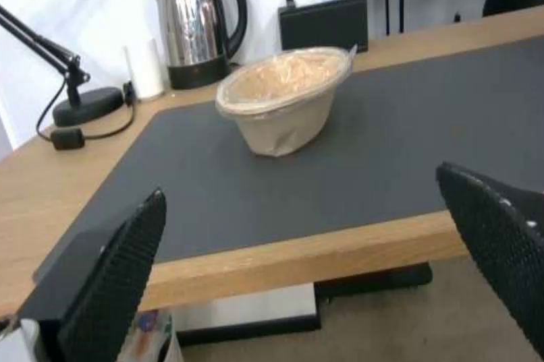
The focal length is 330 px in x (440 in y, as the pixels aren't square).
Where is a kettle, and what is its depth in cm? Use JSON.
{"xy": [198, 46], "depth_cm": 72.2}
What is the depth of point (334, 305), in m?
1.289
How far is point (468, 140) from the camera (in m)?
0.329
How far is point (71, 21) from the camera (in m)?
0.859
